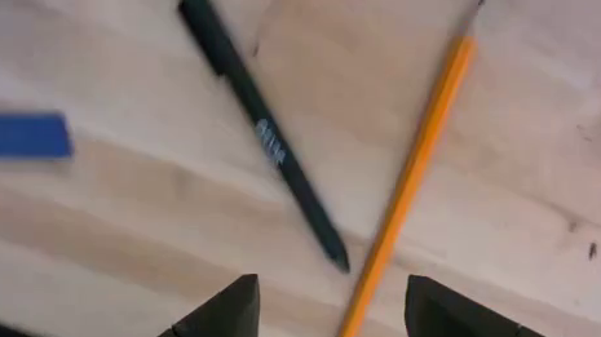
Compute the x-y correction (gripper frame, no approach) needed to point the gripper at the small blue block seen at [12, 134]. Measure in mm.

144 millimeters left; 26 millimeters up.

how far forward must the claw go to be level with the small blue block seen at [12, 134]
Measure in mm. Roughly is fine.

98 millimeters.

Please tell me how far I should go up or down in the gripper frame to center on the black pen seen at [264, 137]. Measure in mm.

28 millimeters up.

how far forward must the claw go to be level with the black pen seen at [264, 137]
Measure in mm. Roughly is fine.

78 millimeters.

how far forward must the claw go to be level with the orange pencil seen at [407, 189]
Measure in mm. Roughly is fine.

80 millimeters.

